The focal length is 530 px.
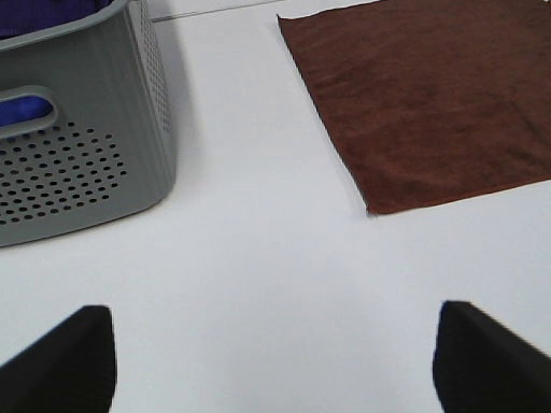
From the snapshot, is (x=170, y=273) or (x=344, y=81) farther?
(x=344, y=81)

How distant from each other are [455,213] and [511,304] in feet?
0.302

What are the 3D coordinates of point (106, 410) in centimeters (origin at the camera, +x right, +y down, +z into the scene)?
(-3.6, 4.4, 11.5)

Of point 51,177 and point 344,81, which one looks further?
point 344,81

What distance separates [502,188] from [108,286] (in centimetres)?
34.8

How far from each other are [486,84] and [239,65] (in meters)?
0.274

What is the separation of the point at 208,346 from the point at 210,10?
478mm

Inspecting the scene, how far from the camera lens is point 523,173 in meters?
0.484

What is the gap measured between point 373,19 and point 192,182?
332 mm

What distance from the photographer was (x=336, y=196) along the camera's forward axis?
0.481m

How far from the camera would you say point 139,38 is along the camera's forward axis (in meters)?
0.373

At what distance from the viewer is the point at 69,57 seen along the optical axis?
330 millimetres

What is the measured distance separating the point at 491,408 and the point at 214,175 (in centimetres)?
42.5

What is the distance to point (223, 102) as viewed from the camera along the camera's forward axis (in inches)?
22.66

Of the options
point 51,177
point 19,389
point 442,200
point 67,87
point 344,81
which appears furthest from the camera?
point 344,81

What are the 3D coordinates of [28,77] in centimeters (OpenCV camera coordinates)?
(-15.3, -8.0, 33.2)

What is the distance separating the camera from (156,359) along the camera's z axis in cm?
38.8

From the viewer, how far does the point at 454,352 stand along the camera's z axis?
110 millimetres

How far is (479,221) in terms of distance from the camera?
453 millimetres

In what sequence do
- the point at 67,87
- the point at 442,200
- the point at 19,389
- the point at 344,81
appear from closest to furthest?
the point at 19,389 → the point at 67,87 → the point at 442,200 → the point at 344,81

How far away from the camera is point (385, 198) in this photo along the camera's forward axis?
1.553 feet

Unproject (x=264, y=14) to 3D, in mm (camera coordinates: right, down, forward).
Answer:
(-15, -249, 688)

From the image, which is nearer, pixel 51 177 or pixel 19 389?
pixel 19 389
